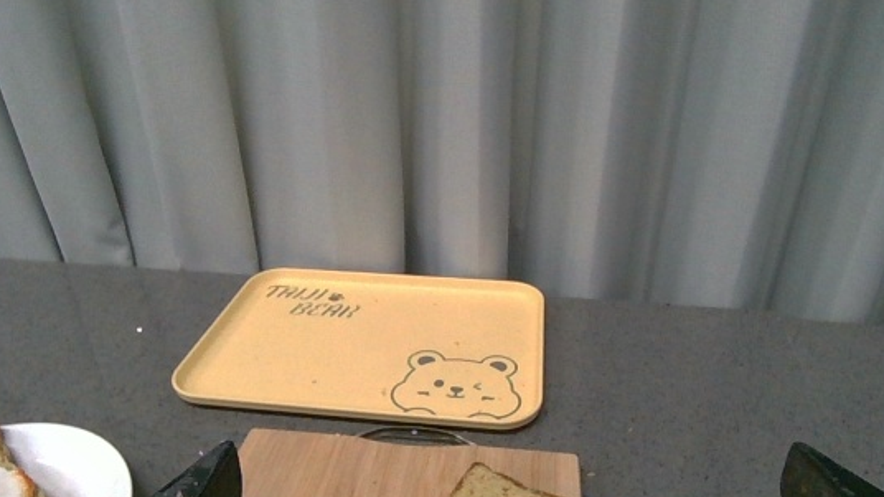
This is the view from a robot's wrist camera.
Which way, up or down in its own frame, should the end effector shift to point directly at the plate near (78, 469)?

Down

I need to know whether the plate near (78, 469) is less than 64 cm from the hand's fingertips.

Yes

